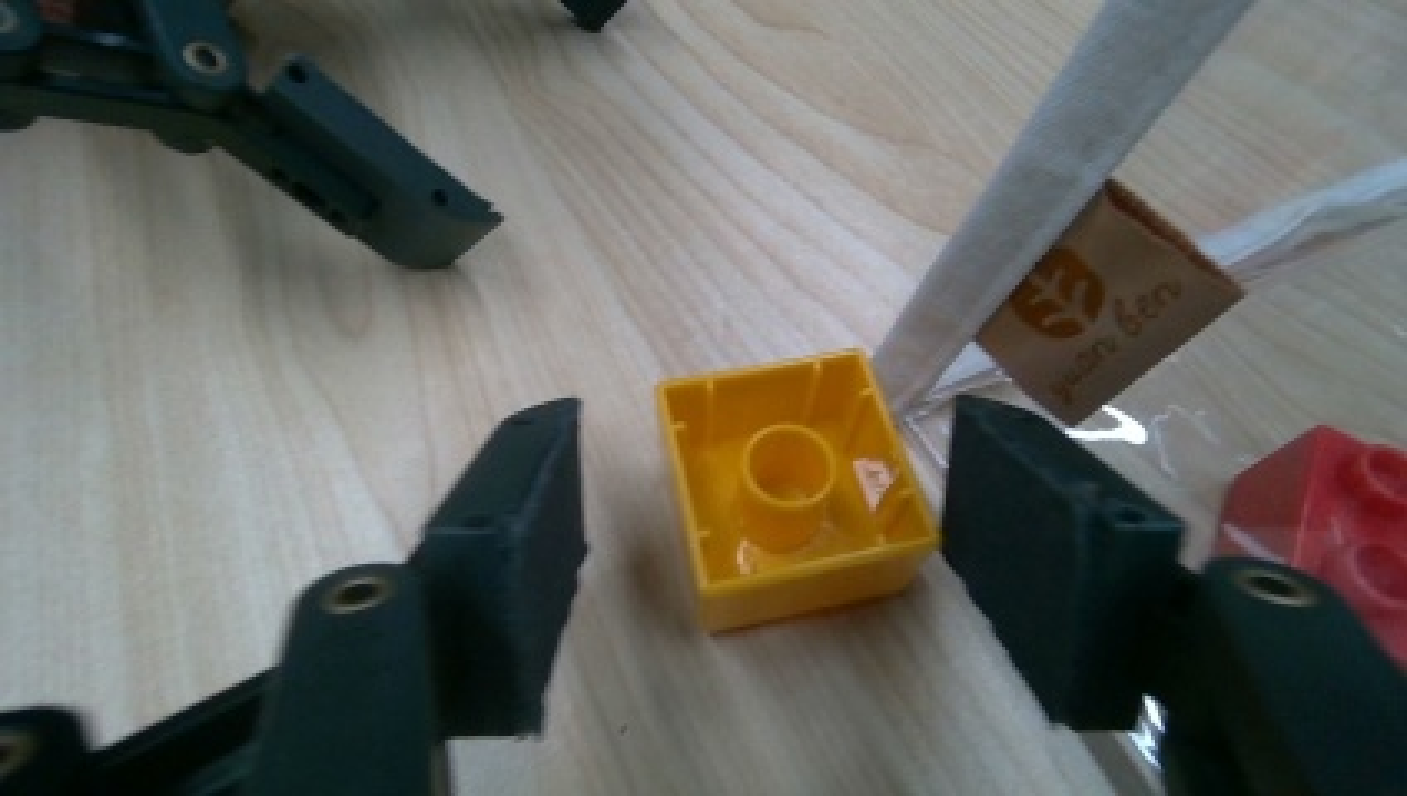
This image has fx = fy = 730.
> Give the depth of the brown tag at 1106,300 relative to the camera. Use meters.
0.083
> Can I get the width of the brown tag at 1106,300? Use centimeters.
1.8
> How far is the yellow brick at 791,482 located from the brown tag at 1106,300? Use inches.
1.8
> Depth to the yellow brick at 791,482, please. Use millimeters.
99
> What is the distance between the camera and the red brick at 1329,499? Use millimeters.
98
